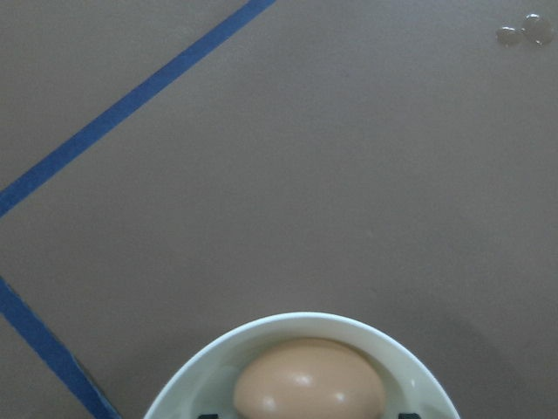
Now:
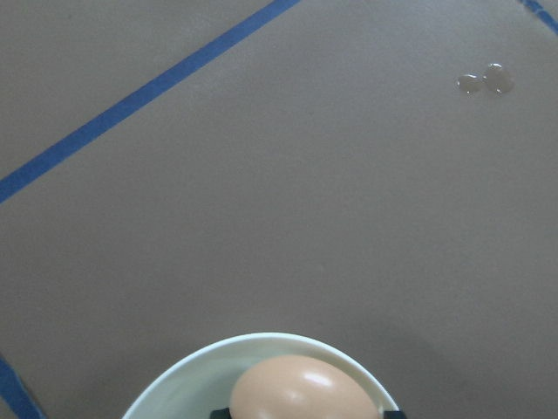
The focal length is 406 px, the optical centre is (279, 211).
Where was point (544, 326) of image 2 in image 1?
out of view
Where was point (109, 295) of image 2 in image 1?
[157, 271]
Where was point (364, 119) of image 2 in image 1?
[401, 79]
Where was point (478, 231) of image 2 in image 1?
[529, 188]
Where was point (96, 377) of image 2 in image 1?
[150, 354]
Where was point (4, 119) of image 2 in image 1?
[38, 101]
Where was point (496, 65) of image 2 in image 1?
[534, 15]
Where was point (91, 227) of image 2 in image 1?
[133, 204]
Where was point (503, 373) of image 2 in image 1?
out of view
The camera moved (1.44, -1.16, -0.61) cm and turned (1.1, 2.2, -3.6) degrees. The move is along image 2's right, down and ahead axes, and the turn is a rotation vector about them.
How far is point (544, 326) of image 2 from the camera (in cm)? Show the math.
Same point in image 1: out of view, so can't triangulate
Depth by eye ≈ 22.4 cm
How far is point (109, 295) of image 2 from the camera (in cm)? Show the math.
Same point in image 1: (157, 271)
Lens distortion: small
Corrected for the turn = (157, 271) rotated by (-1.1, -2.2, 3.6) degrees = (136, 271)
Disparity in x = 136 - 109 = 27 px
Pixels from centre = 136 - 279 = -143 px
Depth = (focal length * move right - pixels from centre * move ahead) / disparity = (406 * 1.44 - (-143) * (-0.61)) / 27 = (584.64 - 87.23) / 27 = 497.41 / 27 = 18.4 cm
